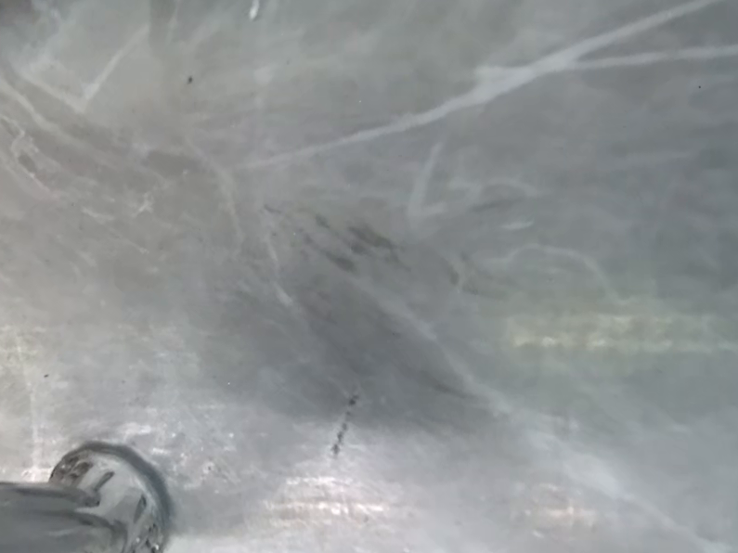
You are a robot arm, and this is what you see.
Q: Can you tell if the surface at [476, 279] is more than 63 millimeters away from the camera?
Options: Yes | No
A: Yes
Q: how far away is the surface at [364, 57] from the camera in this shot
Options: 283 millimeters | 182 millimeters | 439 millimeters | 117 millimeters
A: 117 millimeters
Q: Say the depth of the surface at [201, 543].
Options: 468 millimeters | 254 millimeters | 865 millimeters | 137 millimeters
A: 137 millimeters
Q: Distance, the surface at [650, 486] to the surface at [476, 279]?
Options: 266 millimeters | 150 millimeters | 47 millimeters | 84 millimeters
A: 47 millimeters
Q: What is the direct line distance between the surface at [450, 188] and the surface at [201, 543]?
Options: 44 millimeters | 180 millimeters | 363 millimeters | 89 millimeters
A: 89 millimeters
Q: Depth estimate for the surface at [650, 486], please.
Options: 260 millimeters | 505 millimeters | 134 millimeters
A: 134 millimeters
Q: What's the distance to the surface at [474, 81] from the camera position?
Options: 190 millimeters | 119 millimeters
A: 119 millimeters
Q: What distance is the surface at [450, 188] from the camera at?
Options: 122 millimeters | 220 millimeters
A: 122 millimeters
